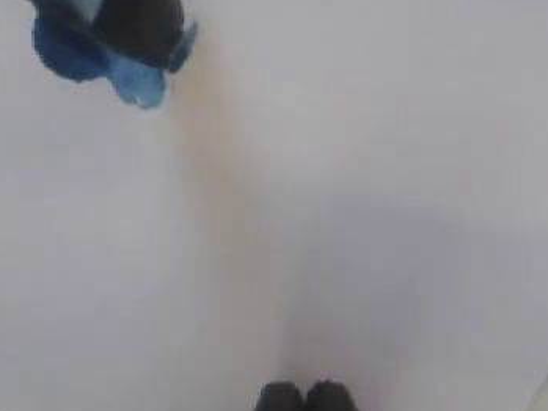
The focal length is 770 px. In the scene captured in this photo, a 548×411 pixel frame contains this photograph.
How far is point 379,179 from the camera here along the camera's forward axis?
0.443ft

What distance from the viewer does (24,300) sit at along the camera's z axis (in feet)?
0.43

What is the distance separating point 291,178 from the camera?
0.14 meters

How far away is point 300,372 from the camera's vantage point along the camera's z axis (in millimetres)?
130

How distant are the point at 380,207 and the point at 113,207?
0.05 meters

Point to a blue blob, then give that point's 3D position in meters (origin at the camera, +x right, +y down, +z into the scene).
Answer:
(99, 65), at (-0.030, -0.024, 0.133)

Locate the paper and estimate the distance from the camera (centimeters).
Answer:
(421, 129), 13.6 centimeters

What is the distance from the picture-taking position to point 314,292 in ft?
0.43

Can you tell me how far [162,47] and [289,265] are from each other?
0.138 feet

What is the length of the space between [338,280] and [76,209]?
47 mm

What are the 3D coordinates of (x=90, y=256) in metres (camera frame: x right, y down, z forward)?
(-0.031, 0.009, 0.132)

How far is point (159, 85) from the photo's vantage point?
0.14 metres

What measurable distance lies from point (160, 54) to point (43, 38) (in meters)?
0.02

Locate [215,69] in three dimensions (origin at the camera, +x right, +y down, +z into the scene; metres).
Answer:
(-0.010, -0.024, 0.137)

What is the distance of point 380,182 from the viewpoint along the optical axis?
135 mm

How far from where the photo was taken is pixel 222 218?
13.4cm
